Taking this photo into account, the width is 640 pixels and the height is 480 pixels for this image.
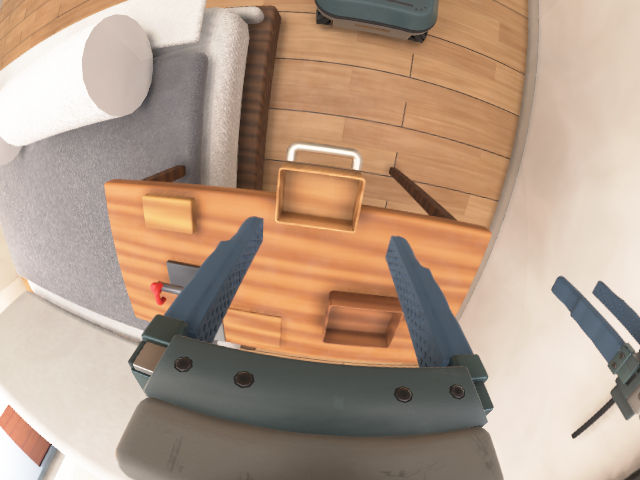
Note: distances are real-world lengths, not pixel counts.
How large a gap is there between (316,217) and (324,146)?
5.01 inches

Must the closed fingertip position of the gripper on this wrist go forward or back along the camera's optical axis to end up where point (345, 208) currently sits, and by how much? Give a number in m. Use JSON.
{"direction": "forward", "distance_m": 0.283}

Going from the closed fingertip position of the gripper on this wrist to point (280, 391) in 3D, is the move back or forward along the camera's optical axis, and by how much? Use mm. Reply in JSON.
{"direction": "back", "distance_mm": 117}

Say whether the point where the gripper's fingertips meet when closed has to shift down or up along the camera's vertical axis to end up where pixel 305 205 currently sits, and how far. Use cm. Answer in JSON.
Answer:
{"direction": "up", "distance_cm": 5.8}

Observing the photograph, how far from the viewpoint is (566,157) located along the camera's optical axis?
704 millimetres

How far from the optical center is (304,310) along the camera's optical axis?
0.56m

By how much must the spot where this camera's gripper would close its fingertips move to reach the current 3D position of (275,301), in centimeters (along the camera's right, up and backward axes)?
(-9.9, -13.3, -38.2)

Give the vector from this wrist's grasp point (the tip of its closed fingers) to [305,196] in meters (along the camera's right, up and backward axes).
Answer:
(-0.029, 0.073, -0.276)

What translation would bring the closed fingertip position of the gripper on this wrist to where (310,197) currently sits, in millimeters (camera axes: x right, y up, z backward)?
(-20, 71, -277)

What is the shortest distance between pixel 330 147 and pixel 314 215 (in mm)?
128

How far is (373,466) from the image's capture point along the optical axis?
0.118ft

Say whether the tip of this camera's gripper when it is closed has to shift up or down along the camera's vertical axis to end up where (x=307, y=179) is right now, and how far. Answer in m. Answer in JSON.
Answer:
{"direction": "up", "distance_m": 0.099}

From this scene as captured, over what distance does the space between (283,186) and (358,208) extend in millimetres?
131

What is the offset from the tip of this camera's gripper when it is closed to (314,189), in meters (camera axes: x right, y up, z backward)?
(-0.013, 0.084, -0.270)

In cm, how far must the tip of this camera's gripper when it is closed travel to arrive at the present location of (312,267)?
34.5

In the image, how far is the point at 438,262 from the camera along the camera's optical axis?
1.616 ft

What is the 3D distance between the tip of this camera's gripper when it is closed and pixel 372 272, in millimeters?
360

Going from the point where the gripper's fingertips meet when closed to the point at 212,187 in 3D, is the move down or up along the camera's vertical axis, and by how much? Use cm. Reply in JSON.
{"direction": "up", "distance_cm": 9.9}

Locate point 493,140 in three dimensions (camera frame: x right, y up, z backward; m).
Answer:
(0.871, 0.499, -1.066)

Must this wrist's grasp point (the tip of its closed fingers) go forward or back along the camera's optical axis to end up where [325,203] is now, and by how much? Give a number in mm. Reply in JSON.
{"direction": "forward", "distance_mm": 280}
